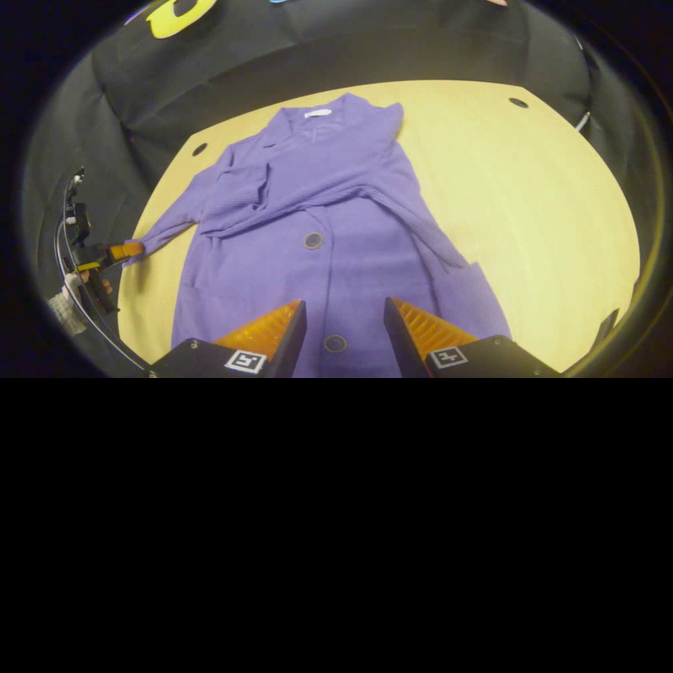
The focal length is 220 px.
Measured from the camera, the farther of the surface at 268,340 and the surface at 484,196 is the surface at 484,196.
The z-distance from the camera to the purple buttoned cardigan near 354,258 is 19.7 cm.
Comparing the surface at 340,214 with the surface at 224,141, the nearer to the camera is the surface at 340,214.
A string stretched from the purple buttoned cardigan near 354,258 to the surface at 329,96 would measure 47.2 cm.
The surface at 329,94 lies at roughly 51.9 cm from the camera.
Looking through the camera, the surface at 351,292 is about 17.5 cm away.
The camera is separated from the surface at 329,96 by 51.0 cm.
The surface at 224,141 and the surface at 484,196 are 55.8 cm apart.
